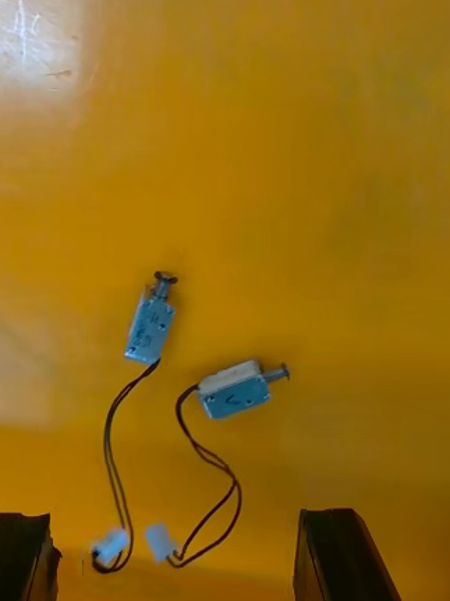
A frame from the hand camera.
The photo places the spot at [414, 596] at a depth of 22 centimetres.
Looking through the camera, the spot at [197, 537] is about 21 centimetres away.
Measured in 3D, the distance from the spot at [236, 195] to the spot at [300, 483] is 11 centimetres.
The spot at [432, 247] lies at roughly 17 centimetres from the camera.
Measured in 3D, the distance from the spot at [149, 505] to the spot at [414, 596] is 11 centimetres.
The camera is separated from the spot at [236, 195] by 16 centimetres.
